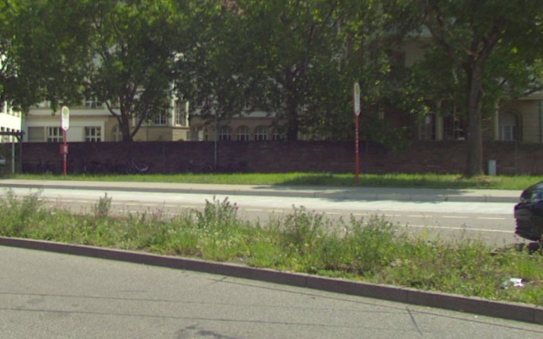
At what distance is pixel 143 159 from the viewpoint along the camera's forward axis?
43.4 m

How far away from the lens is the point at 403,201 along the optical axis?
20.0 meters

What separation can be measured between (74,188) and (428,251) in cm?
2148

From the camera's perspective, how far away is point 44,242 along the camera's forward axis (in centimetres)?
871

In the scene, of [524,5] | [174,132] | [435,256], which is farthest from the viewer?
[174,132]

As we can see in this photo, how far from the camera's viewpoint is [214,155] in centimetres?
4301

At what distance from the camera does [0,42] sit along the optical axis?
1889 inches

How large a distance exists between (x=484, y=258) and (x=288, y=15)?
3072 centimetres

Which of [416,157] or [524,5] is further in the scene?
[416,157]

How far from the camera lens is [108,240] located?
8584mm

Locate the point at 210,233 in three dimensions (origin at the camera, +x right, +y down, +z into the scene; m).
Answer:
(-0.80, 0.80, 8.38)

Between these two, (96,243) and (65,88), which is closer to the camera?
(96,243)

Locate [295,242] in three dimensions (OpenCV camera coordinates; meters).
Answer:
(0.26, 0.87, 8.21)

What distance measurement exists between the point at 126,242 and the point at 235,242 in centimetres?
163

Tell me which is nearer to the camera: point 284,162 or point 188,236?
point 188,236

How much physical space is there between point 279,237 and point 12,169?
31.1 m

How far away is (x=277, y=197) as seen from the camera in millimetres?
22075

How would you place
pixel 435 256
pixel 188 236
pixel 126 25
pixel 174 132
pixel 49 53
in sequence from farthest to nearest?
1. pixel 174 132
2. pixel 126 25
3. pixel 49 53
4. pixel 188 236
5. pixel 435 256

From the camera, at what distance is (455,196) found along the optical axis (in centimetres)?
1941

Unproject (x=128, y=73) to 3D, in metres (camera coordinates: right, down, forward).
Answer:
(-8.27, -5.37, 36.98)

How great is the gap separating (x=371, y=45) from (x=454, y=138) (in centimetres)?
1194

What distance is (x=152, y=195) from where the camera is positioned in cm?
2409

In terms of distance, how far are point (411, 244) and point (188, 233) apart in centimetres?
278
